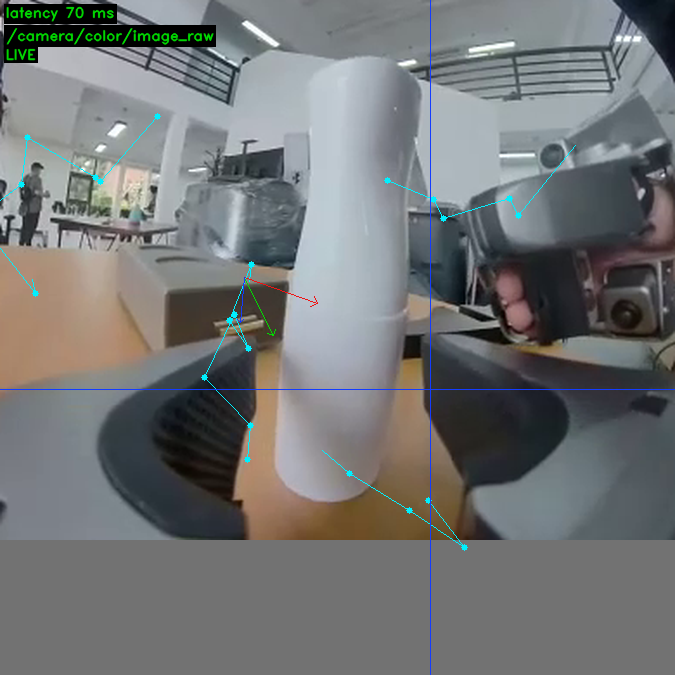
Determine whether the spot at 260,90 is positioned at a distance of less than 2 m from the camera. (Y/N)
N.

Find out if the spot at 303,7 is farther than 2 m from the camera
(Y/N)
Y.

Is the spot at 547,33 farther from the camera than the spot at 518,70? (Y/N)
Y.

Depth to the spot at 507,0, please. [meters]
3.55 m.

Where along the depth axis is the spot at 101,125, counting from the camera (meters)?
4.49 m.

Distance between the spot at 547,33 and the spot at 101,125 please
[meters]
12.42 m.

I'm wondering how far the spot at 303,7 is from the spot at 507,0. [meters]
5.70 m.

